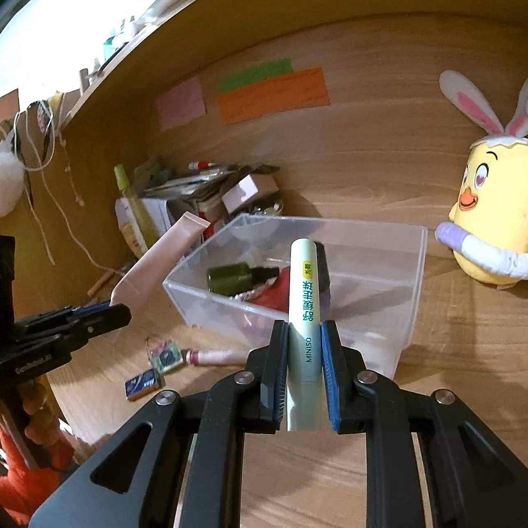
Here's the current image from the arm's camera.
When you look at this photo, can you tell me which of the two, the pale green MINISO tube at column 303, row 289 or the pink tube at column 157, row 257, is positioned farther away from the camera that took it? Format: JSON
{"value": "pink tube"}

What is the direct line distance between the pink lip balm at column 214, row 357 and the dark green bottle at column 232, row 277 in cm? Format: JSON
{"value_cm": 10}

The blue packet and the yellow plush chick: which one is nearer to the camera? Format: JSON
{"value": "yellow plush chick"}

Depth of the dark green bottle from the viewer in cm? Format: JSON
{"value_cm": 30}

